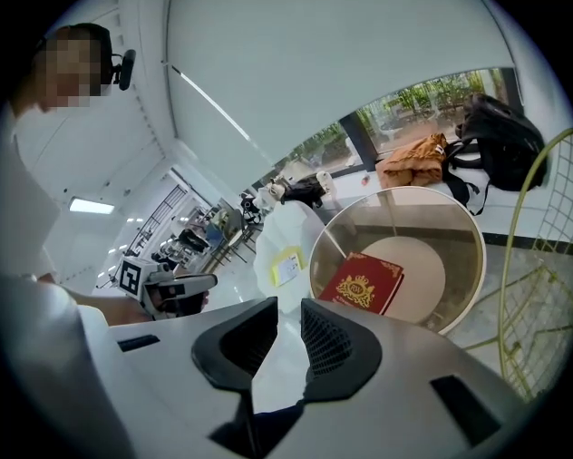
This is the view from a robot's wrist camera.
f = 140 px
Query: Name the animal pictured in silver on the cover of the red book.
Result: The design is gold, not silver, and shows no clear animal.
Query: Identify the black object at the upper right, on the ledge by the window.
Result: It is a black backpack with straps.
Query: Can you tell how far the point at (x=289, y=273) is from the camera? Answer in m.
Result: I'd estimate 0.98 meters.
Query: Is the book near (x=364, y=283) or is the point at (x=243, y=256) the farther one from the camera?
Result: The farther one is the point at (x=243, y=256).
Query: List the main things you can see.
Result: Red book, round glass-topped table, black backpack, brown bag, yellow wire basket, gripper jaws, person, windows, ceiling light.
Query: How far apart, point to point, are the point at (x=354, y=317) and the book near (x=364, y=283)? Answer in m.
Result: I'd say 0.30 meters.
